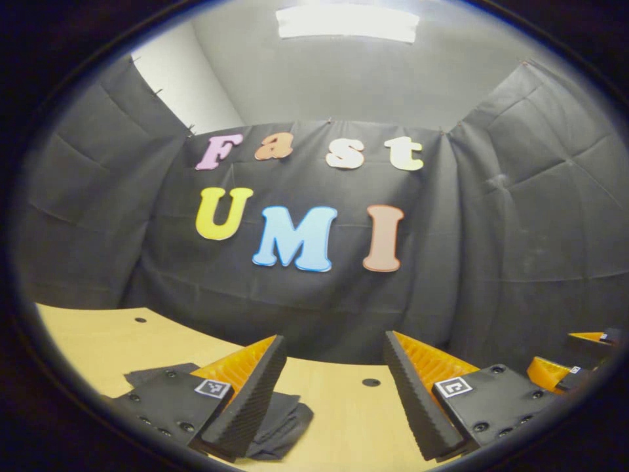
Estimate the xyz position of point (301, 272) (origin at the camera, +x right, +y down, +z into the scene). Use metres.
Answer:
(-0.060, 0.190, 0.942)

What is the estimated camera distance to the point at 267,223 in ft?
3.535

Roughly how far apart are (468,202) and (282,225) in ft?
2.943

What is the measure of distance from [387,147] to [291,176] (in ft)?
1.946

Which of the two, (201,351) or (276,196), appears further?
(276,196)

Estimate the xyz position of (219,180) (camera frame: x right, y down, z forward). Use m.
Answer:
(-0.660, -0.429, 1.279)

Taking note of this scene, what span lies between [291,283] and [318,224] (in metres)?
0.347

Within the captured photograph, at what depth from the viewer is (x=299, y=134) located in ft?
4.244

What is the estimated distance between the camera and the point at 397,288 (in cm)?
77.7

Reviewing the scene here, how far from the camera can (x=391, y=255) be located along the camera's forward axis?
2.801ft

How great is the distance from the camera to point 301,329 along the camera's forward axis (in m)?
0.849

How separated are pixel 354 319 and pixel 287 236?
0.548m

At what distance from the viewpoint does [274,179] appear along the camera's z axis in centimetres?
118.3

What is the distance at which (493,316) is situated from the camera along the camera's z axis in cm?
47.4

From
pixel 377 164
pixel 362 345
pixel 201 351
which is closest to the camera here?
pixel 201 351

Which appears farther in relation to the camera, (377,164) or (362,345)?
(377,164)

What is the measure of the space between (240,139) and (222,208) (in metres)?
0.707

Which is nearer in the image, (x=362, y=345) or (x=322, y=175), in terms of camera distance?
(x=362, y=345)

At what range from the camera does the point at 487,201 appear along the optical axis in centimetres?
61.8

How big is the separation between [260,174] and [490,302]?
4.562ft

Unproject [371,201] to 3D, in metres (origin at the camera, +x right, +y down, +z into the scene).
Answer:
(0.277, -0.194, 0.983)

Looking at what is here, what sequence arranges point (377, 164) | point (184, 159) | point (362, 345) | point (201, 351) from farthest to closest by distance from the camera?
point (184, 159) > point (377, 164) > point (362, 345) > point (201, 351)

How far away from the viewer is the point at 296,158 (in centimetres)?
120.6
